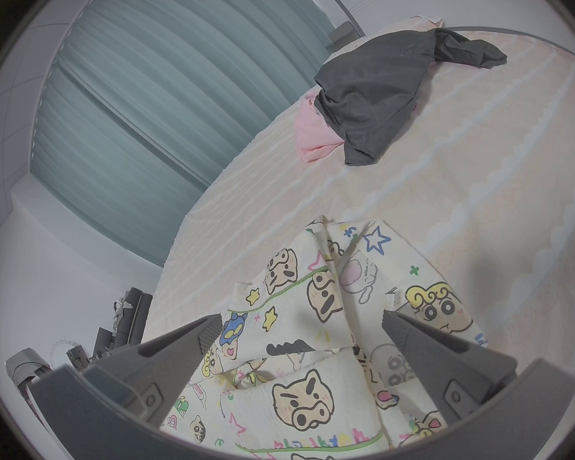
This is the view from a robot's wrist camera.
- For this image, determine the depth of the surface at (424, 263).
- Looks like 10.2 centimeters.
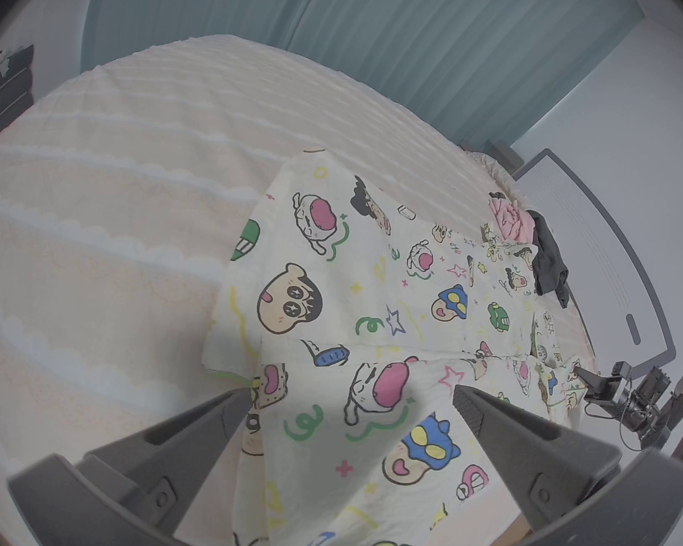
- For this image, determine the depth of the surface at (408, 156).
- Looks like 43.6 centimeters.
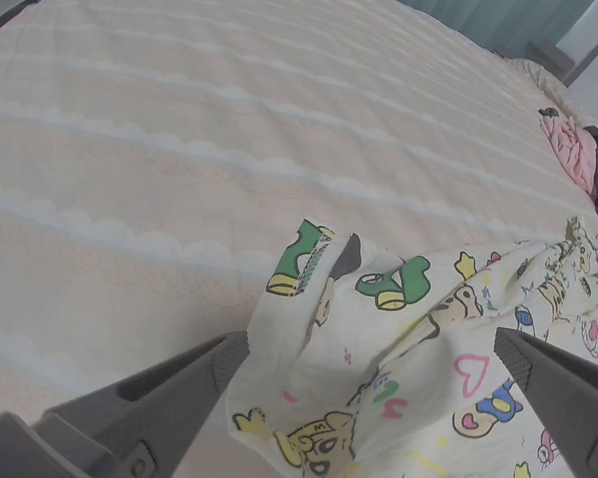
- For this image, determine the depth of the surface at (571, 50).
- Looks like 77.5 centimeters.
